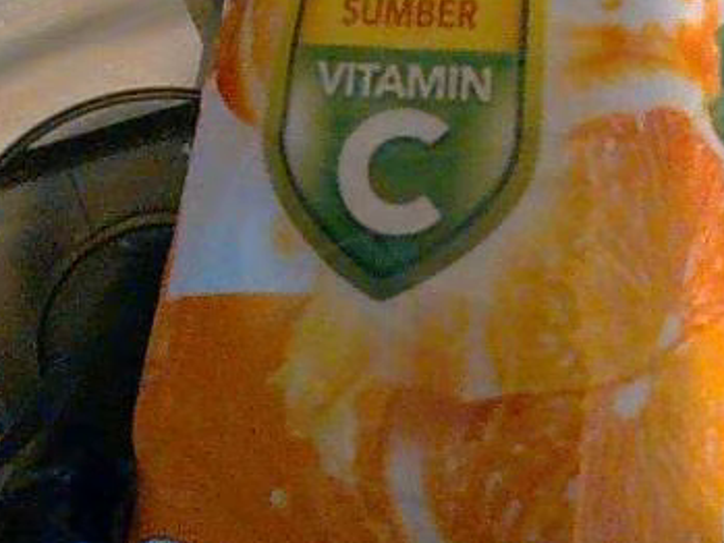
Q1. Point to a label.
A1. [395, 148]

Q2. distance from camera to pixel [378, 75]?
A2. 2.4 inches

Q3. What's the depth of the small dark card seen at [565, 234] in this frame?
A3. not in view

